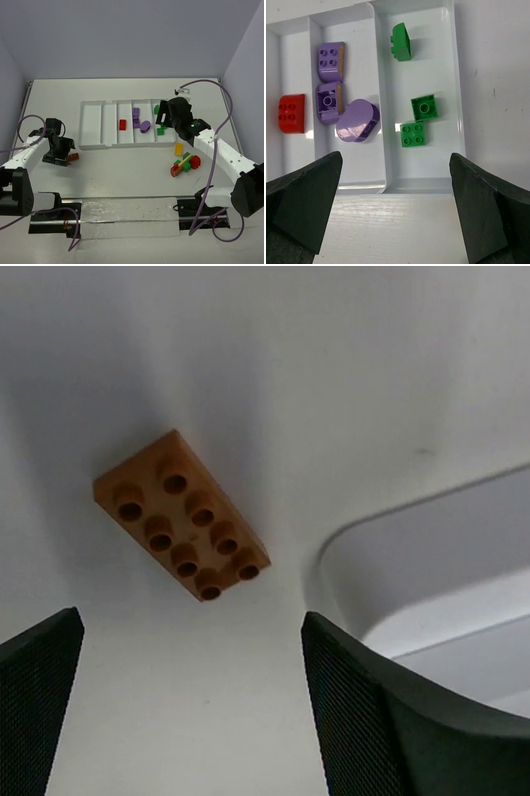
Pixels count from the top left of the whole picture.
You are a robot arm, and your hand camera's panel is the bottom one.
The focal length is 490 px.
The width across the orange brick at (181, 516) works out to 3.0 cm.
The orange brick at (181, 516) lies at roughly 15.4 cm from the camera.
